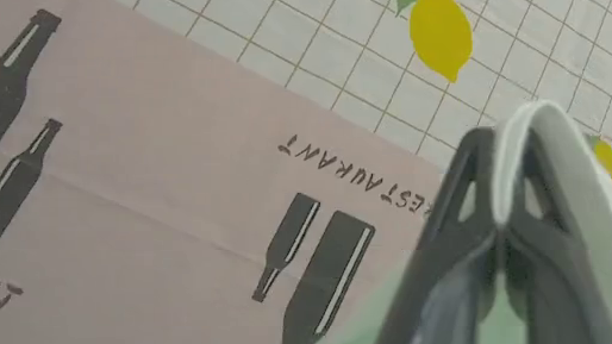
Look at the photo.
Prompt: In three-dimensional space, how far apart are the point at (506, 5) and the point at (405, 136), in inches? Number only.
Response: 7.2

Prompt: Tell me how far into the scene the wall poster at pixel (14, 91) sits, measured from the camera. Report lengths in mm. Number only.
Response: 507

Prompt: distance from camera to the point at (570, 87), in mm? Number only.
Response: 586

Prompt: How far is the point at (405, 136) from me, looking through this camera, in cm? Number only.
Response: 55.4

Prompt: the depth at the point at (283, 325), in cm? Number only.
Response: 52.8

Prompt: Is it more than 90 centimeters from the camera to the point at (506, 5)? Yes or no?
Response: no

